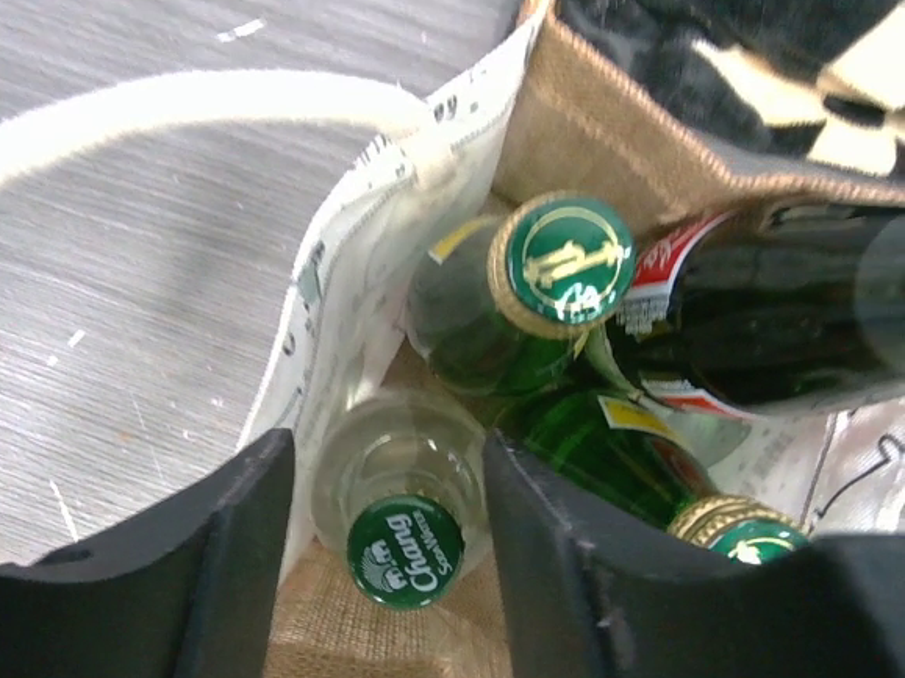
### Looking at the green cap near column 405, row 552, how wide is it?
around 2.6cm

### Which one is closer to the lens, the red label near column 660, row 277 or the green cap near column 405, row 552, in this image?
the green cap

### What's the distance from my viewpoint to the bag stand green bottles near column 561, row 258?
around 11.5cm

